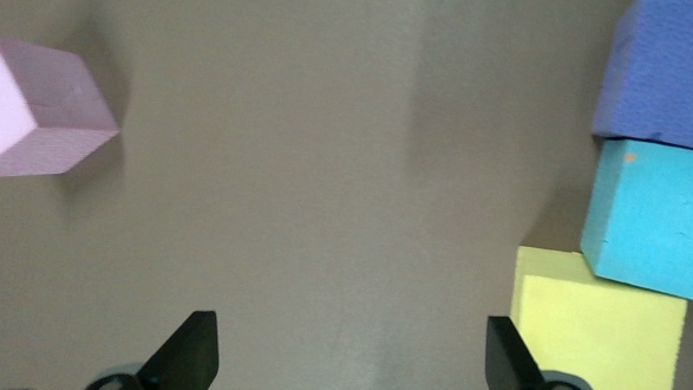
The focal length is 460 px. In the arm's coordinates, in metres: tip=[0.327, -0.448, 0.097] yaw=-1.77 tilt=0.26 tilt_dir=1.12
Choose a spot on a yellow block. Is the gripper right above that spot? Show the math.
Yellow block: pixel (609, 332)
Spot straight below the gripper: (408, 268)
Error right in the image ~ 0.096 m
Error up in the image ~ -0.009 m
Image right, in the arm's axes = (cos(yaw), sin(yaw)) = (cos(-1.77), sin(-1.77)) = (-0.198, -0.980)
Image up, in the arm's axes = (-sin(yaw), cos(yaw)) = (0.980, -0.198)
Move = error right * image right + error up * image up = 0.096 * (-0.198, -0.980) + (-0.009) * (0.980, -0.198) = (-0.028, -0.092) m
New position = tip + move = (0.327, -0.448) + (-0.028, -0.092) = (0.299, -0.540) m
Length of the move = sqrt((-0.028)**2 + (-0.092)**2) = 0.096 m
Lined up (within 0.02 m)? 0.096 >= 0.02, so no
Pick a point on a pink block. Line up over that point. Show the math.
Pink block: pixel (56, 118)
Spot straight below the gripper: (408, 268)
Error right in the image ~ -0.205 m
Error up in the image ~ 0.092 m
Image right, in the arm's axes = (cos(yaw), sin(yaw)) = (cos(-1.77), sin(-1.77)) = (-0.198, -0.980)
Image up, in the arm's axes = (-sin(yaw), cos(yaw)) = (0.980, -0.198)
Move = error right * image right + error up * image up = -0.205 * (-0.198, -0.980) + 0.092 * (0.980, -0.198) = (0.131, 0.183) m
New position = tip + move = (0.327, -0.448) + (0.131, 0.183) = (0.458, -0.265) m
Length of the move = sqrt(0.131**2 + 0.183**2) = 0.225 m
Lined up already (within 0.02 m)? 0.225 >= 0.02, so no
